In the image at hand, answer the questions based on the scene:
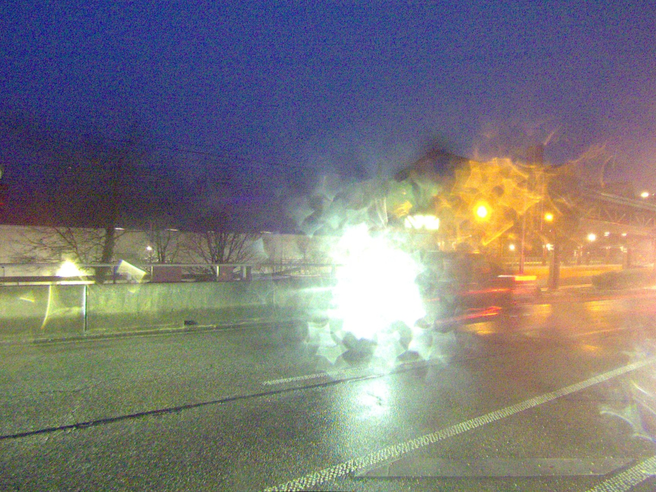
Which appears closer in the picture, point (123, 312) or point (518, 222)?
point (123, 312)

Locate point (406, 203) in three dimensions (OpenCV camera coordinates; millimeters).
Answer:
(6255, -3249, 32501)

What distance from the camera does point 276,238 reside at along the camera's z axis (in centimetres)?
5486

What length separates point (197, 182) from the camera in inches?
1137

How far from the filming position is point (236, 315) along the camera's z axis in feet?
26.4

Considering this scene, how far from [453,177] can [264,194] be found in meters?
13.9

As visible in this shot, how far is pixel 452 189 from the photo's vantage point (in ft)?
77.3

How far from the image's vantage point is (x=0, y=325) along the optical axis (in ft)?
20.0

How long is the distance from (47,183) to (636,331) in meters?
29.9

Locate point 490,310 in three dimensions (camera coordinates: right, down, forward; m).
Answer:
(2.96, 1.15, 7.50)

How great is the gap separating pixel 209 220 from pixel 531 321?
81.6 ft

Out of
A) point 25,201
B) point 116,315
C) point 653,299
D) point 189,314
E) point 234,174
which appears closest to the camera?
point 116,315

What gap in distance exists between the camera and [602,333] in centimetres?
767

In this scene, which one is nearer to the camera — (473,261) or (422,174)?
(473,261)

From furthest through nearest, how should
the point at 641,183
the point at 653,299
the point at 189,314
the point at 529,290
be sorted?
the point at 641,183, the point at 653,299, the point at 529,290, the point at 189,314

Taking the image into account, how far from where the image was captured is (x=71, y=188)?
24.0m

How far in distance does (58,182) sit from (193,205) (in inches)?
338

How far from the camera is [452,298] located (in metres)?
7.11

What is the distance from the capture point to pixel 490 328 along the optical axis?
26.2ft

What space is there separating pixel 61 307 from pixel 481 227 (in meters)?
36.5

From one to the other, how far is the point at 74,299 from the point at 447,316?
6.33m

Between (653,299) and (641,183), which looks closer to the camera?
(653,299)

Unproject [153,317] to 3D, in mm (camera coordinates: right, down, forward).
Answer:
(-3188, 1242, 7229)
